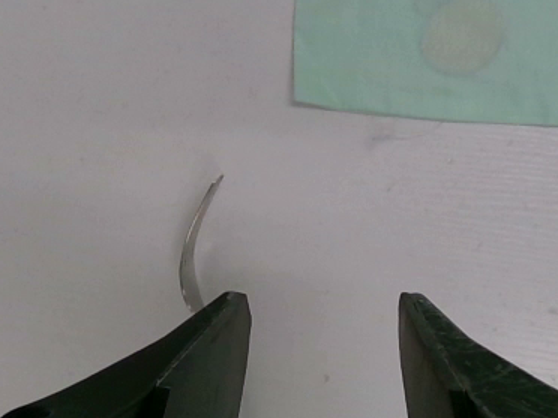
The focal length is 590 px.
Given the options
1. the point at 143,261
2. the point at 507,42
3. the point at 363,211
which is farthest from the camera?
the point at 143,261

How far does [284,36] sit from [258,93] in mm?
27

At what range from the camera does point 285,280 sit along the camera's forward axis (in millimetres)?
283

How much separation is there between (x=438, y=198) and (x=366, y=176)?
0.034 meters

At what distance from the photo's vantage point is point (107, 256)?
302 millimetres

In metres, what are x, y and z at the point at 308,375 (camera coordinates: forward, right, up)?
(0.288, 0.015, -0.083)

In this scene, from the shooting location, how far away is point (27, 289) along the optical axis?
0.314m

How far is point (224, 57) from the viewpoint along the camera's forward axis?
273 millimetres

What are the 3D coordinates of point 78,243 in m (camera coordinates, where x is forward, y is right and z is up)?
(0.304, -0.099, -0.018)

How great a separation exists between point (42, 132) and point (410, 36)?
0.180m

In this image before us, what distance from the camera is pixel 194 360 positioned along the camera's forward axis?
99 mm

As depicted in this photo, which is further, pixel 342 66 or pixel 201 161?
pixel 201 161

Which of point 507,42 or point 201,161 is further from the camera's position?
point 201,161

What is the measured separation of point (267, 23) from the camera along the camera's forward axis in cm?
26.6

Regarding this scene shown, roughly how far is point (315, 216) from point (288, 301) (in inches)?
1.75

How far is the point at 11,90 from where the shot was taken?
299 mm

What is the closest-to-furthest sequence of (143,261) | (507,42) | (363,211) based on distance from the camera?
(507,42)
(363,211)
(143,261)

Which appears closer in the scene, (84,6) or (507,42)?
(507,42)

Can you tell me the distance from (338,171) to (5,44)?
17.0 centimetres

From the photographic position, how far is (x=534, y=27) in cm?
24.0

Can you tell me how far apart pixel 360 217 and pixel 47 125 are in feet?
0.518

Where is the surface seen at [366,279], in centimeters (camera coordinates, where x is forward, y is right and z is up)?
(27.3, 4.2, -3.3)

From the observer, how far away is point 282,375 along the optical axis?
291mm
